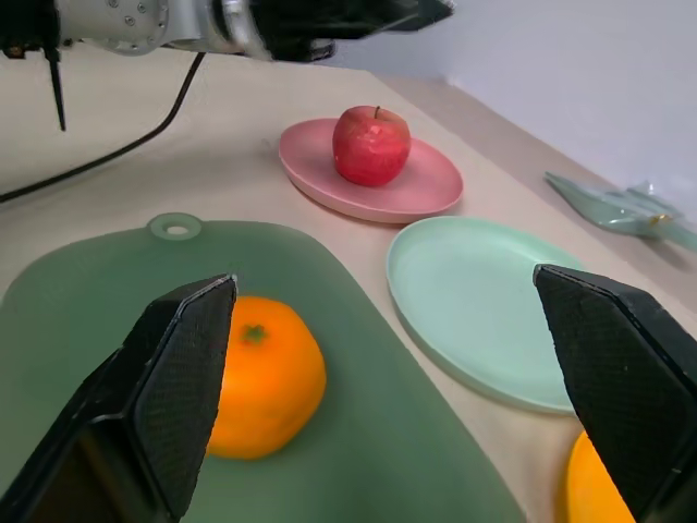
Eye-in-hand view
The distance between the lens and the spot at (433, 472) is 21.9 cm.
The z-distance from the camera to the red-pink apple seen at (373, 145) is 40.4 cm.
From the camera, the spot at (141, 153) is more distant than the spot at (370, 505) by 18.8 cm.
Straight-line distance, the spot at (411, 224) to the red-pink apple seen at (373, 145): 8.9 cm.
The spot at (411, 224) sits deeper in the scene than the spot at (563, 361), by 28.3 cm.
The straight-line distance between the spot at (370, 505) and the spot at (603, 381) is 15.8 cm.
